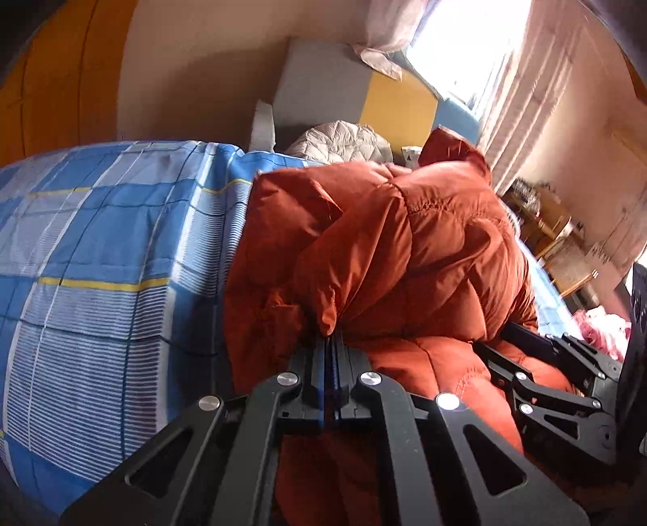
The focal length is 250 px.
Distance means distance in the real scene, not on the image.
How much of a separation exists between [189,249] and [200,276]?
3.3 centimetres

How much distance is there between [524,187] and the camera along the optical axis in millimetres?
1500

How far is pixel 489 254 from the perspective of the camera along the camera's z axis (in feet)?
0.370

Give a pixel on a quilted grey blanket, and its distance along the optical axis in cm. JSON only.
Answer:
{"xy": [339, 140], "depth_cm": 78.0}

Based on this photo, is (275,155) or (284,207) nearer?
(284,207)

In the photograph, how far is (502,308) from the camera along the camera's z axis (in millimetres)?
119

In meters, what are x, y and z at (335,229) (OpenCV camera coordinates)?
(0.005, -0.019, 0.112)

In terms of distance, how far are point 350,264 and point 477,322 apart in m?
0.075

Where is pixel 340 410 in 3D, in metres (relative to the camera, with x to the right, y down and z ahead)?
(0.006, 0.044, 0.069)

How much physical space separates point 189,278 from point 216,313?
1.55 inches

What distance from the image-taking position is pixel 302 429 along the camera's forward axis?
2.56 inches

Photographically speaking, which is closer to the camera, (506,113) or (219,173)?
(219,173)

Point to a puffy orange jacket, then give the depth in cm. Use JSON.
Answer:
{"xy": [404, 251], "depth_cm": 10.7}

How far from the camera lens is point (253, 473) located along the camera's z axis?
0.132 feet

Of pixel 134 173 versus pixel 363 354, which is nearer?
pixel 363 354

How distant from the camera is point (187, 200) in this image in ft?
0.825

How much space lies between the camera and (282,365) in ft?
0.361

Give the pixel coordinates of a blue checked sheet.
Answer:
[100,243]

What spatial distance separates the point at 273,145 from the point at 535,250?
6.650 feet

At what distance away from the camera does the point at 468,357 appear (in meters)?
0.100
